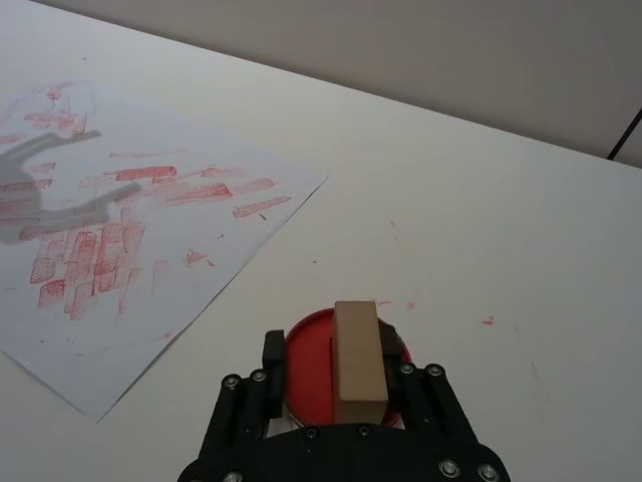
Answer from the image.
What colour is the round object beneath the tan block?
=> The round object is red.
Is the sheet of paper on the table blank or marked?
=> The sheet of paper is marked.
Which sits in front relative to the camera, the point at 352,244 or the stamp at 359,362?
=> The stamp at 359,362, it seems.
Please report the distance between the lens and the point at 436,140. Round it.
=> 14 in or so.
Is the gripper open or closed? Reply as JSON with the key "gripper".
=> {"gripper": "open"}
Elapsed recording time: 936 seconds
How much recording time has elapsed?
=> The elapsed recording time is 936 seconds.
